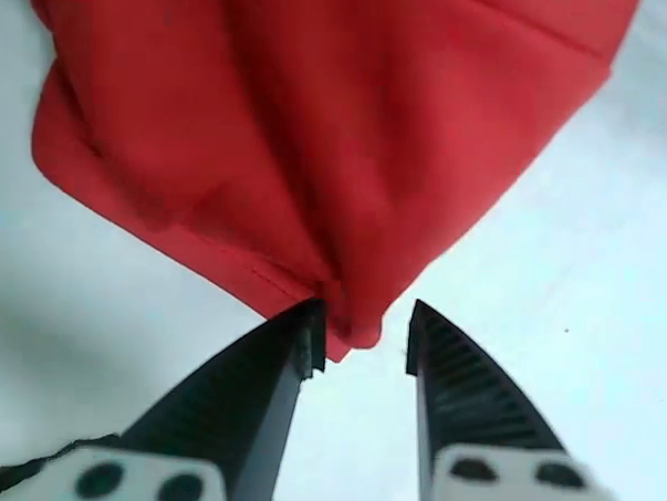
[INFO] the red shirt at 319,124 z-depth: 128 millimeters.
[INFO] estimated 3D distance, the red shirt at 319,124 to pixel 76,197: 77 millimeters.
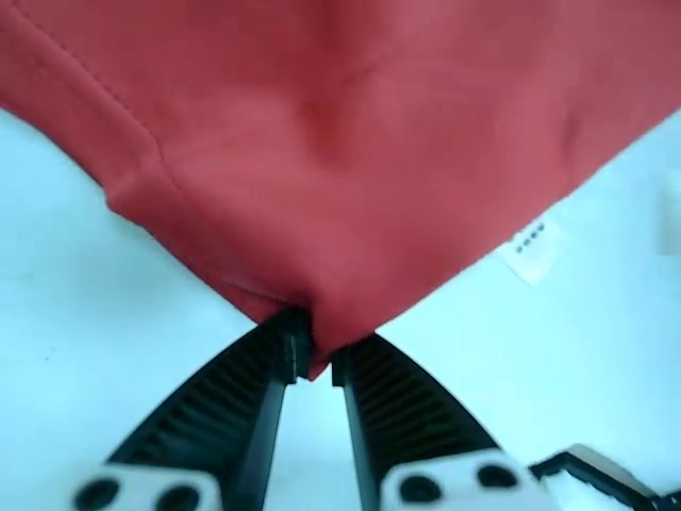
[INFO] pixel 597,484 z-depth: 196 millimeters.
[INFO] estimated 3D distance, pixel 519,273 to the red shirt at 363,137: 67 millimeters.
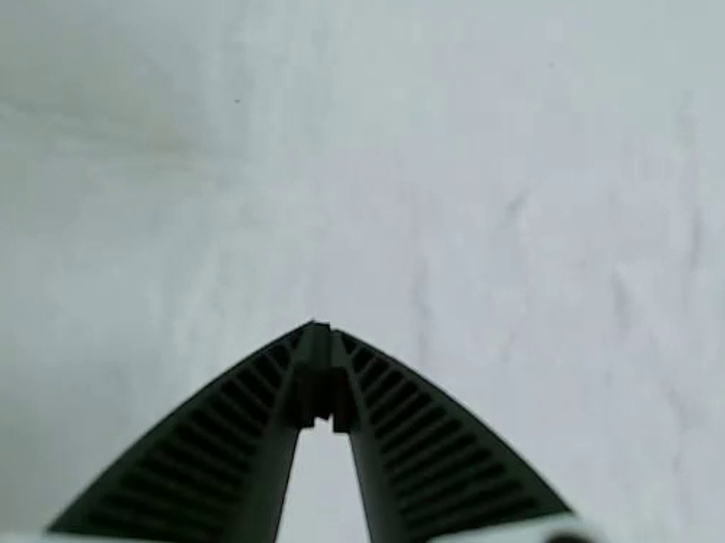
[INFO] the bare tablecloth at 479,120 z-depth: 185 millimeters.
[INFO] estimated 3D distance, pixel 73,290 to the bare tablecloth at 479,120: 128 millimeters.
